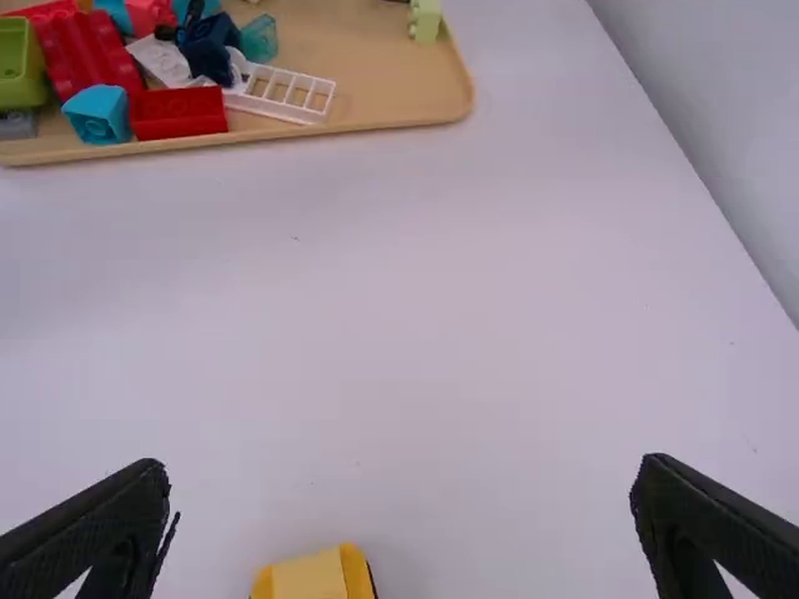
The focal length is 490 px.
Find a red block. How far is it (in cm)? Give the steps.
Location: (190, 111)
Edges: (130, 117), (222, 108)
Apparent size = sqrt((222 - 130)**2 + (117 - 108)**2) = 92 px
Real size ~ 6.3 cm
Depth = focal length * real size / apparent size = 490 * 6.3 / 92 = 33.6 cm
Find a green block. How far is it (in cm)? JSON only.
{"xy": [23, 86], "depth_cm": 32.3}
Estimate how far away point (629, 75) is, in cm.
47.3
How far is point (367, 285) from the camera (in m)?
0.333
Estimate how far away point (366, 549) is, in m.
0.263
